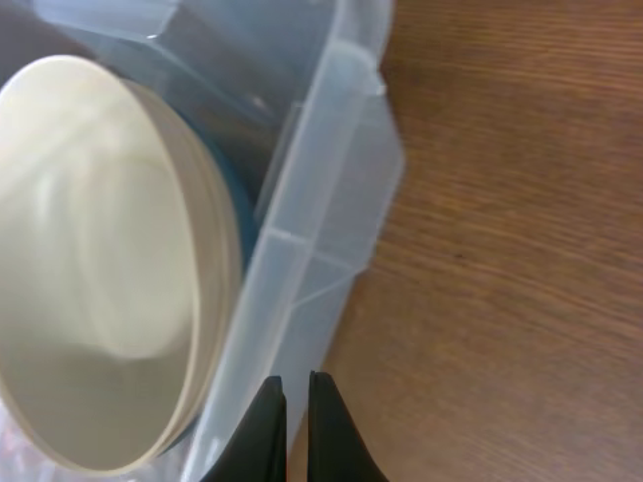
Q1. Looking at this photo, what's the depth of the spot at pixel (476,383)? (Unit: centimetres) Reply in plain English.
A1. The distance from the camera to the spot at pixel (476,383) is 20.9 cm.

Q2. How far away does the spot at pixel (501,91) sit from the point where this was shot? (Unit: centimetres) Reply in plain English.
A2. Relative to the camera, the spot at pixel (501,91) sits at a depth of 21.3 cm.

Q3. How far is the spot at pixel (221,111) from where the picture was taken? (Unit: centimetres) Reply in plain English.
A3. The z-distance from the camera to the spot at pixel (221,111) is 26.1 cm.

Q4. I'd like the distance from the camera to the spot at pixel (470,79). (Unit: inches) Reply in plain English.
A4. Measured from the camera, the spot at pixel (470,79) is 8.6 in away.

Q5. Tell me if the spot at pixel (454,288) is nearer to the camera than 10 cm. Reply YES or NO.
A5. NO

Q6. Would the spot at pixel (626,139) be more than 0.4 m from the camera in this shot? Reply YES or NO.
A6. NO

